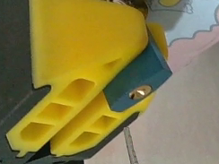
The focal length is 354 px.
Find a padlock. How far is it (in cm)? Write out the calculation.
Pixel: (135, 74)
Endpoints: (113, 110), (161, 54)
Size in the image = √((161 − 113)² + (110 − 54)²) = 74 px
True size ≈ 2.6 cm
Distance from the camera = focal length × true size ÷ size in the image = 354 × 2.6 ÷ 74 = 12.4 cm
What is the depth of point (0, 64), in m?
0.116
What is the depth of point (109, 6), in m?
0.117
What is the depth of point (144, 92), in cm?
11.9
